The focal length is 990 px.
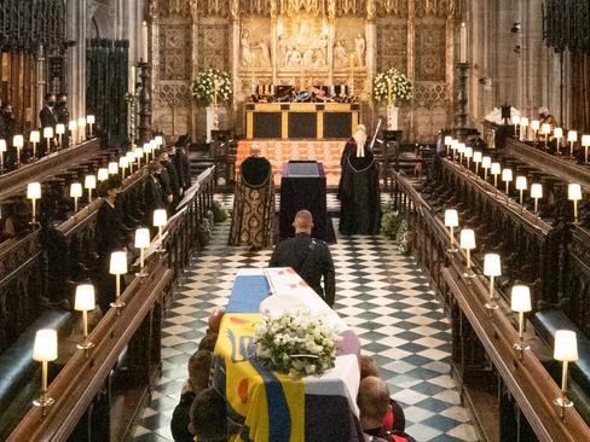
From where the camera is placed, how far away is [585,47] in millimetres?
20560

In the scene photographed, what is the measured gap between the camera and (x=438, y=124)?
30.3m

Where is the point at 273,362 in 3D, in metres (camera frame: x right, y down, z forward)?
(-0.12, 0.78, 5.42)

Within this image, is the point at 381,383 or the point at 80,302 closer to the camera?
the point at 381,383

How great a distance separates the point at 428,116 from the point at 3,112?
51.2 feet

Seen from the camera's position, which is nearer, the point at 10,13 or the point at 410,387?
the point at 410,387

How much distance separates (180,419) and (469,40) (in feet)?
81.7

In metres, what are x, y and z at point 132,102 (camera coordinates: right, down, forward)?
(-4.15, -3.04, 25.33)

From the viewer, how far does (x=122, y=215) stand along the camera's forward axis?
44.7 feet

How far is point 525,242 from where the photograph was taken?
11.6 meters

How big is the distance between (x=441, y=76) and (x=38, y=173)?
17499 millimetres

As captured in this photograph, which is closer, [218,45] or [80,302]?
[80,302]

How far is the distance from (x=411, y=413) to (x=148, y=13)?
23018 millimetres

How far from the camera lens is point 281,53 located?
29944mm

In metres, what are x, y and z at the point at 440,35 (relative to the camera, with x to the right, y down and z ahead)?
(4.44, -5.66, 30.11)

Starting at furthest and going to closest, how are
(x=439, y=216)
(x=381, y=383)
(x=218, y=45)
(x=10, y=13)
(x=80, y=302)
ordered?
(x=218, y=45), (x=10, y=13), (x=439, y=216), (x=80, y=302), (x=381, y=383)

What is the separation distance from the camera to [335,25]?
98.0 feet

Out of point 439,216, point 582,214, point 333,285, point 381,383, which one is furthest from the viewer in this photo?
point 439,216

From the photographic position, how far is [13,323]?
374 inches

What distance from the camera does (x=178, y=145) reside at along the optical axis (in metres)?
20.8

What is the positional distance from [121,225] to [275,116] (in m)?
17.2

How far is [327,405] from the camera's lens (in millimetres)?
5389

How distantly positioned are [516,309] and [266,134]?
72.1ft
